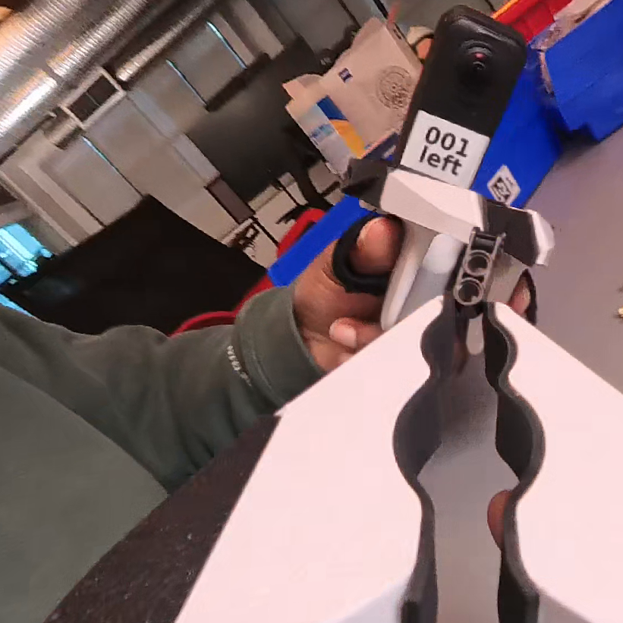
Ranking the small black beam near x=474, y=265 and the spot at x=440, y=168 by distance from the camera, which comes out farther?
I'd go with the spot at x=440, y=168.
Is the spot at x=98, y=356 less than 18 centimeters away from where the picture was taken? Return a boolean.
False
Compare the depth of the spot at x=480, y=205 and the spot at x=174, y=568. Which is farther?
I think the spot at x=480, y=205.
